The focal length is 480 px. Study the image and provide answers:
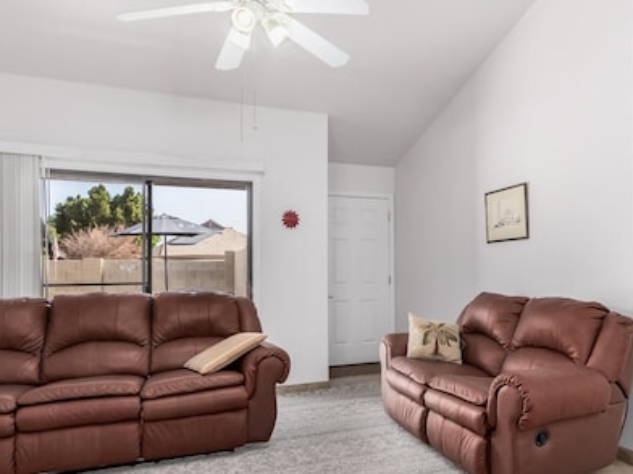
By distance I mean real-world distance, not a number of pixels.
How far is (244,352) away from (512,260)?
2276mm

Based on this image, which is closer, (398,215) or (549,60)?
(549,60)

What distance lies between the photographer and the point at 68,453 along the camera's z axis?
279cm

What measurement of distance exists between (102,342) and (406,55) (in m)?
3.27

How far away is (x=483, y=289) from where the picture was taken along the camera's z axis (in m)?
4.18

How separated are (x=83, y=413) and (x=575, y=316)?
2881 mm

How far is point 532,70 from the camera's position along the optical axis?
11.8 ft

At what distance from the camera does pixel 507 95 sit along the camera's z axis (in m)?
3.90

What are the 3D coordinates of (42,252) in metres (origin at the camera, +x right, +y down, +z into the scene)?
(-2.17, 0.14, 4.19)

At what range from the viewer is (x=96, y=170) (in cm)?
434

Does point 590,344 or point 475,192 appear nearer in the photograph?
point 590,344

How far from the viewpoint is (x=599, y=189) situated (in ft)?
9.52

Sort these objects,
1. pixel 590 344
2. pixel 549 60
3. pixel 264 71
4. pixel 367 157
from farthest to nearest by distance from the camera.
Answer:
1. pixel 367 157
2. pixel 264 71
3. pixel 549 60
4. pixel 590 344

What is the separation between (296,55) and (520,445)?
3378 mm

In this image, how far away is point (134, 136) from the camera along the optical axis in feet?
14.6

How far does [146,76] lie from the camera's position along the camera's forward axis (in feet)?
14.2

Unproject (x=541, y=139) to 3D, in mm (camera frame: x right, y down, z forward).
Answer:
(1727, -744, 3493)

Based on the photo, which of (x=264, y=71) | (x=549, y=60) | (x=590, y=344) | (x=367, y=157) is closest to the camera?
(x=590, y=344)

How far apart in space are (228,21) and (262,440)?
3016 millimetres

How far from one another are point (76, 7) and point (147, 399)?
2.67 metres

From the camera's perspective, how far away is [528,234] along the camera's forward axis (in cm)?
361

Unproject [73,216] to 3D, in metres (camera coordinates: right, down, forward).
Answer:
(-2.00, -0.15, 4.34)

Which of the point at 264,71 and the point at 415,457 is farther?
the point at 264,71
